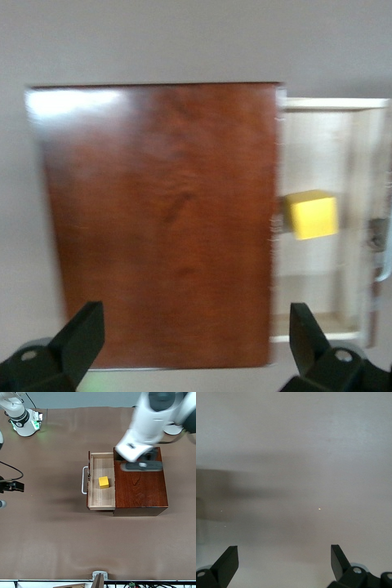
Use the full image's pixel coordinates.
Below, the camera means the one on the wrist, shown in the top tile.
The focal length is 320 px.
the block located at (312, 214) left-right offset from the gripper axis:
Right by 13.2 cm.
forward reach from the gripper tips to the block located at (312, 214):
23.8 cm.
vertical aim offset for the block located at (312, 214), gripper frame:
Up by 2.3 cm.
